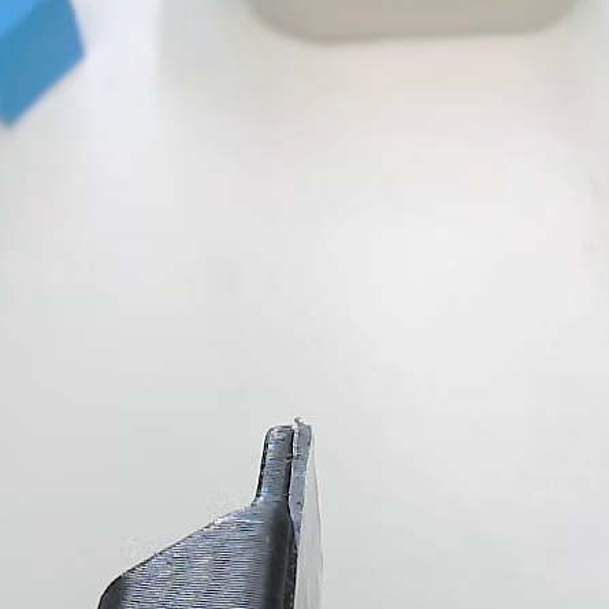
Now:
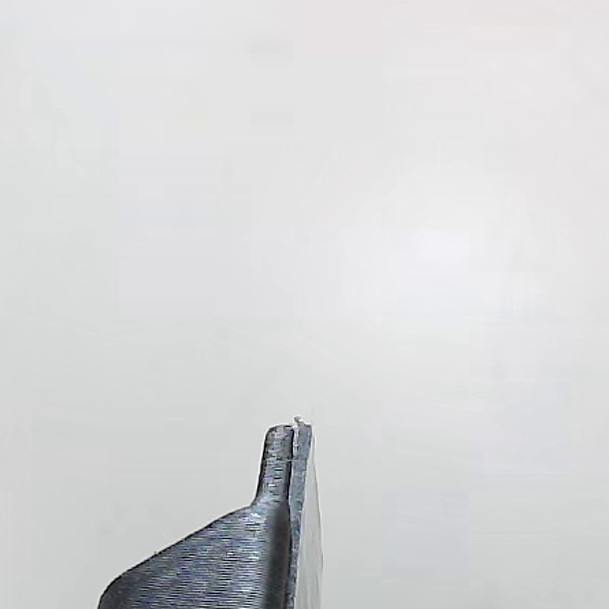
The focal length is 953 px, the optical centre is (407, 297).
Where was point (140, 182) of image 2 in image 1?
[119, 372]
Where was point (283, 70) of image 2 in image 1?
[222, 255]
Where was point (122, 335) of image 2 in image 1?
[127, 503]
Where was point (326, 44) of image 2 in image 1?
[255, 225]
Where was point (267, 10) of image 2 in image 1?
[200, 202]
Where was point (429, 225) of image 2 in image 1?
[366, 371]
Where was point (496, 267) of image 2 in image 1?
[428, 397]
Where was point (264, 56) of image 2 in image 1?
[204, 245]
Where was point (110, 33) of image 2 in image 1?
[69, 243]
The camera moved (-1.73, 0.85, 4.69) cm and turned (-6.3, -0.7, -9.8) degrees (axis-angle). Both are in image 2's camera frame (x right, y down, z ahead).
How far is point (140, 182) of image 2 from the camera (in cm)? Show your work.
Same point in image 1: (119, 372)
Lens distortion: too large to triangulate
Estimated depth ≈ 26.3 cm
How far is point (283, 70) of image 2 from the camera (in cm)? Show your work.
Same point in image 1: (222, 255)
Lens distortion: too large to triangulate
Estimated depth ≈ 28.3 cm
